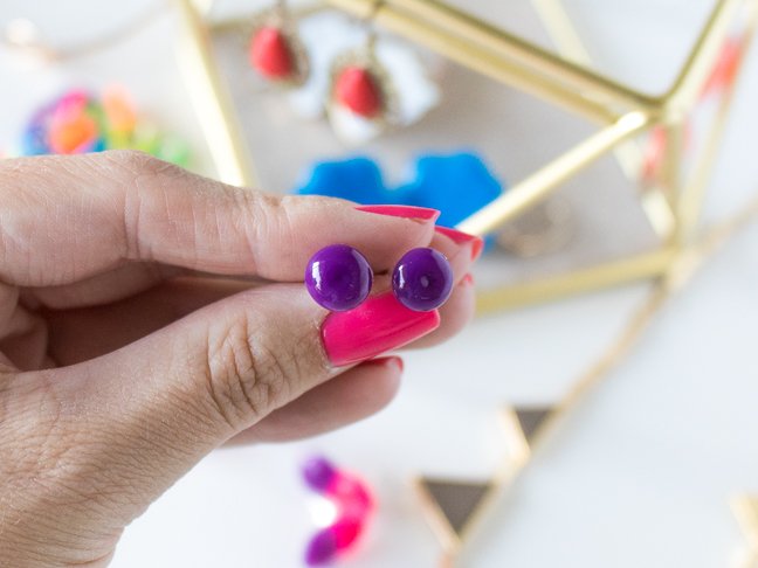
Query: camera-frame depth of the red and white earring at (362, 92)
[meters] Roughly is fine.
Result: about 0.29 m
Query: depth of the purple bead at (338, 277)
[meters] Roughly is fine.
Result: about 0.20 m
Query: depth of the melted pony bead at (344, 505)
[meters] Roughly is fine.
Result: about 0.28 m
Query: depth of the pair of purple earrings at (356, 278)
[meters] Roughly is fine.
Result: about 0.20 m
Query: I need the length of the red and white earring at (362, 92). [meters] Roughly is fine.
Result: about 0.03 m
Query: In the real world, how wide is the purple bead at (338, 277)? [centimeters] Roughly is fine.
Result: about 1 cm
